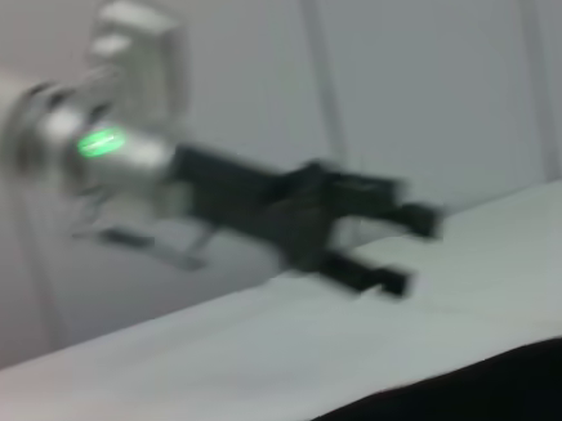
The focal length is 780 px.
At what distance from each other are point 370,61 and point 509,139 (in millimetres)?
272

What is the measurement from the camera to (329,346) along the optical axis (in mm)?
623

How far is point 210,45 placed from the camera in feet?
3.123

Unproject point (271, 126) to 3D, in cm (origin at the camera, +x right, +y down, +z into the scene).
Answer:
(-1.2, -10.7, 99.7)

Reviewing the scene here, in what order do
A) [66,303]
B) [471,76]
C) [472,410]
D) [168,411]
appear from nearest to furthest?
1. [472,410]
2. [168,411]
3. [66,303]
4. [471,76]

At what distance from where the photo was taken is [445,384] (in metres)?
0.488

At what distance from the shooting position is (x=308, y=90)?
1.014m

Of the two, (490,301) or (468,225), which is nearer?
(490,301)

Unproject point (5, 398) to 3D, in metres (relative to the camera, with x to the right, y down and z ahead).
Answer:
(-0.225, 0.154, 0.658)

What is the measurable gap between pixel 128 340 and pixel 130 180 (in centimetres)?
28.2

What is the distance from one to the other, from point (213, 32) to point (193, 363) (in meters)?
0.455

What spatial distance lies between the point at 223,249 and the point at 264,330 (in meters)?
0.321

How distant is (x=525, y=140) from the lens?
46.57 inches

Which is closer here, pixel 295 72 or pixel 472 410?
pixel 472 410

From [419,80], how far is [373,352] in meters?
0.589

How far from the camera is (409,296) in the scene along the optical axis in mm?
724

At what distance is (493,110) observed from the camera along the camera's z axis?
115.0 centimetres

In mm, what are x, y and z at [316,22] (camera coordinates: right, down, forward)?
(46, -243, 1009)

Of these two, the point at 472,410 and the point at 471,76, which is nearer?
the point at 472,410

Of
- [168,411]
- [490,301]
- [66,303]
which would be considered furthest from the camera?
[66,303]

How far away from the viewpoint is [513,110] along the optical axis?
116.7 centimetres

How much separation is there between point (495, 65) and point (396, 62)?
176 mm

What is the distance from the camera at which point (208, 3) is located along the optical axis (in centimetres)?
94.7
